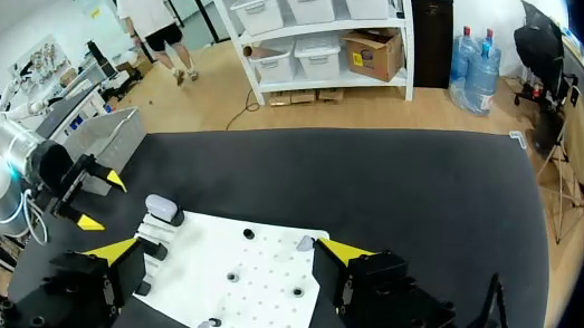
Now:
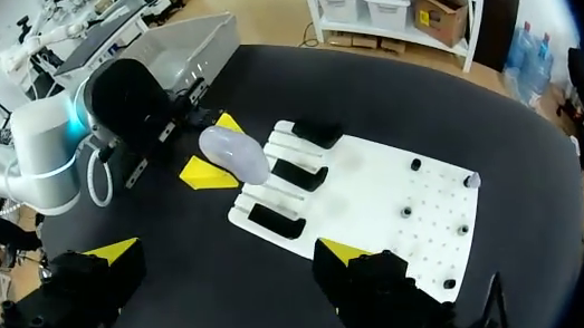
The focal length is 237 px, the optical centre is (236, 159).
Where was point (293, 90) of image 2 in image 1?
[169, 176]
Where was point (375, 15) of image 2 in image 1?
[308, 68]
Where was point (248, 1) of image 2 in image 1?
[197, 71]
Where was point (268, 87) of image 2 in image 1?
[154, 174]
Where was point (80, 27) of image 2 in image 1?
[41, 105]
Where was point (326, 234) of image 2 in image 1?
[170, 294]
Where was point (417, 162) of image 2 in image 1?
[248, 232]
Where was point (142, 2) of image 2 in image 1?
[103, 76]
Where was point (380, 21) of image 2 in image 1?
[314, 74]
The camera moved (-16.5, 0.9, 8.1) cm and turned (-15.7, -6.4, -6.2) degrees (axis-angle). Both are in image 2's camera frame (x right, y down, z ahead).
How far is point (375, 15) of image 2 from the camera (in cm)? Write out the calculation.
In image 1: (308, 68)
Lens distortion: too large to triangulate
Estimated depth ≈ 107.9 cm
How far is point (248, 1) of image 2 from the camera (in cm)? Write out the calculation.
In image 1: (197, 71)
Lens distortion: too large to triangulate
Estimated depth ≈ 234.3 cm
